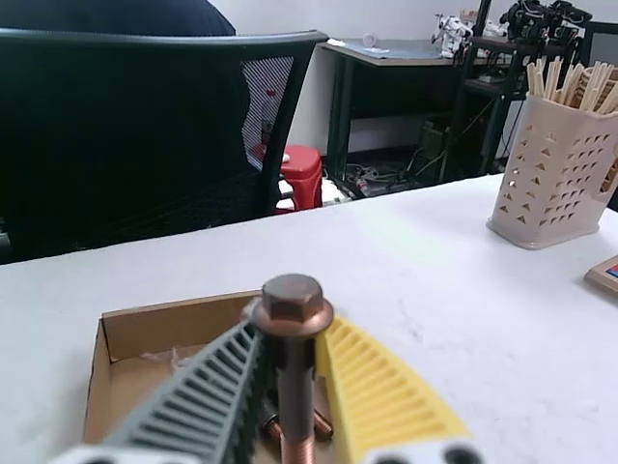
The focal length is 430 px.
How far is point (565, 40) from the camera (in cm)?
145.1
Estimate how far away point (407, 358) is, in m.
0.349
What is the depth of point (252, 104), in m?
0.680
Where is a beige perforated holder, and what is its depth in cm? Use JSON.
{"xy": [556, 164], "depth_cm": 43.5}
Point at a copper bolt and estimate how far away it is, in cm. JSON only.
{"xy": [293, 378], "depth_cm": 12.2}
